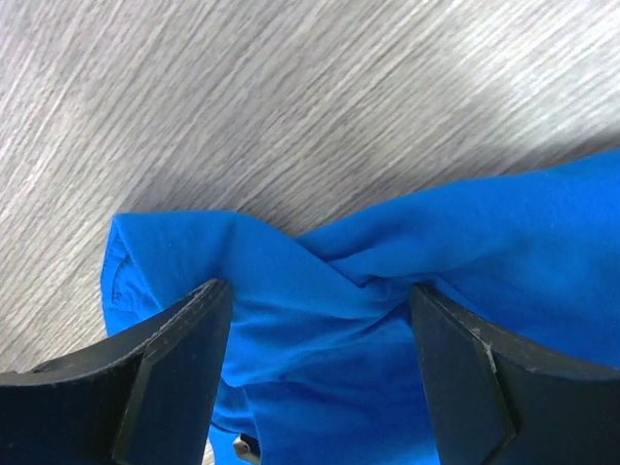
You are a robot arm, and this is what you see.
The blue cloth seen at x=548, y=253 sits 78 millimeters from the gripper's fingertips.
